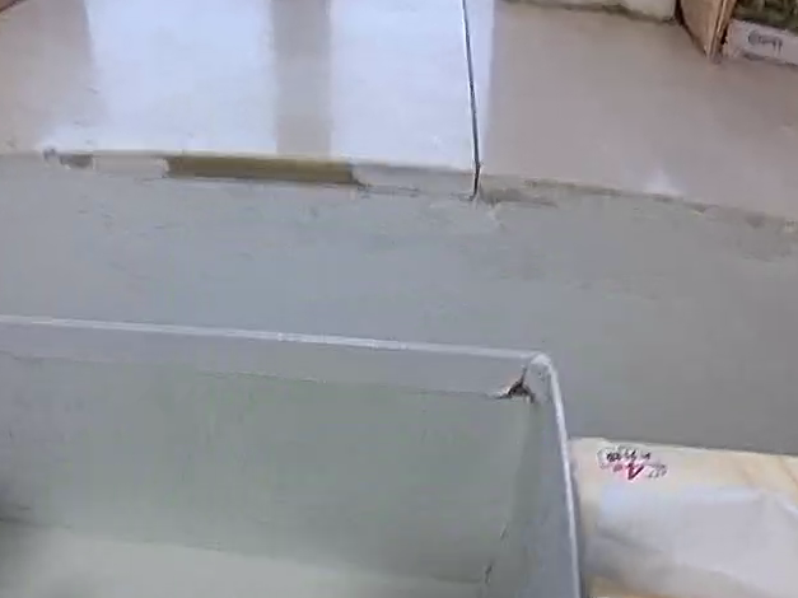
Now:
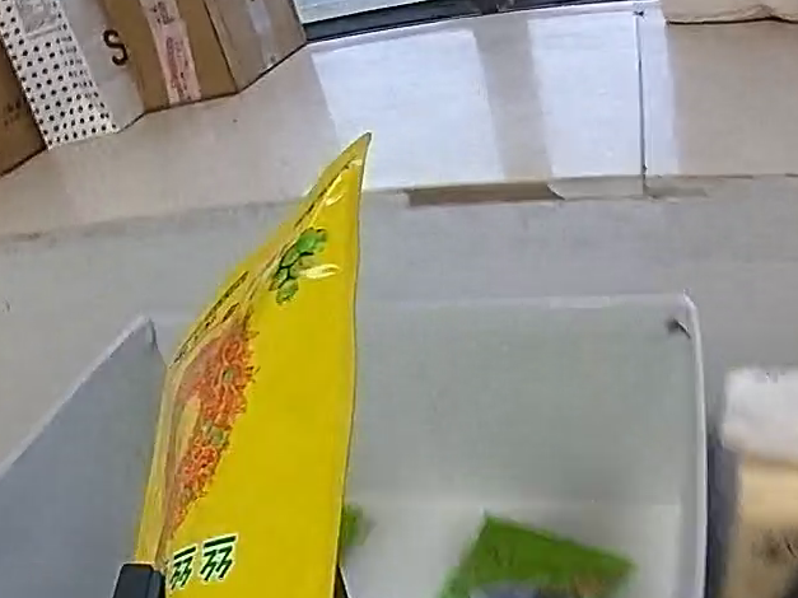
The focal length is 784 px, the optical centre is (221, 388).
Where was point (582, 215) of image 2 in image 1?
[390, 210]
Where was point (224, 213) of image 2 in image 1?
out of view
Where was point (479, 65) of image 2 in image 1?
[269, 14]
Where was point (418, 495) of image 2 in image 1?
[156, 548]
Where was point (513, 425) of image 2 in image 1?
[286, 482]
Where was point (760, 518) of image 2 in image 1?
out of view
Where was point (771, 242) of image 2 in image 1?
[624, 272]
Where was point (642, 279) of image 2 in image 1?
[455, 295]
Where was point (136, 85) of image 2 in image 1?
out of view
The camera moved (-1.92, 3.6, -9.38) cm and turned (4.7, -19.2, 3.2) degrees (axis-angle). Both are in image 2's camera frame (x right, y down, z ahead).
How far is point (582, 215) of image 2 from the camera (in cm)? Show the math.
Same point in image 1: (390, 210)
Lens distortion: too large to triangulate
Depth by eye ≈ 39.2 cm
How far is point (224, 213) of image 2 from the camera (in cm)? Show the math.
Same point in image 1: out of view, so can't triangulate
Depth by eye ≈ 51.3 cm
